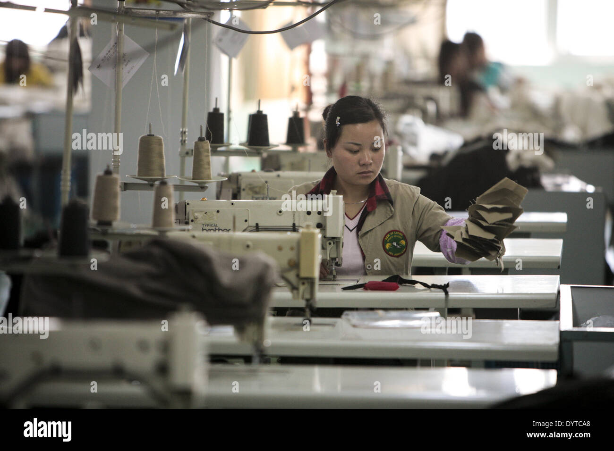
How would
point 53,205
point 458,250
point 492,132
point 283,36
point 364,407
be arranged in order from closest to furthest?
point 364,407 → point 458,250 → point 283,36 → point 53,205 → point 492,132

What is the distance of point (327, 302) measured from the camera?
2.45 meters

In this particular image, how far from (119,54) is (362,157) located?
106 centimetres

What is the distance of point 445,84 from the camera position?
288 inches

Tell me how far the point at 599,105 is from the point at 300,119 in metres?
3.80

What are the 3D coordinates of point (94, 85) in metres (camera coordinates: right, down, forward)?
(-1.43, -0.94, 4.80)

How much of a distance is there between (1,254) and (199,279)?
21.1 inches

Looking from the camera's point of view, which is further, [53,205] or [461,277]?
[53,205]

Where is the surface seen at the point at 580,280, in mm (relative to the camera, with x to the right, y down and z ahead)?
(1830, 372, 4801)

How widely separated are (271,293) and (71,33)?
1265 millimetres

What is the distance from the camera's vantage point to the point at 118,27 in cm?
280

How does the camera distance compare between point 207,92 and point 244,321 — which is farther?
point 207,92

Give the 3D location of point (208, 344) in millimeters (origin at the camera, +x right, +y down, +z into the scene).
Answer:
(-266, 319, 1925)

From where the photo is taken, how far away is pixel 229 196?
407 cm

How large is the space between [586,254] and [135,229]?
3.62 metres

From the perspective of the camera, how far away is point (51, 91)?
17.1 ft

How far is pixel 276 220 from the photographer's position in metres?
2.68

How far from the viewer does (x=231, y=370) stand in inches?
69.1

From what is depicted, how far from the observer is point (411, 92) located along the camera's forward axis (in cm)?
766

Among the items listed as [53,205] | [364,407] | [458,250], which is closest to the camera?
[364,407]

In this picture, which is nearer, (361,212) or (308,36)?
(361,212)

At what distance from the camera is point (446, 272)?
12.1ft

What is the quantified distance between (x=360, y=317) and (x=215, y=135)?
223 cm
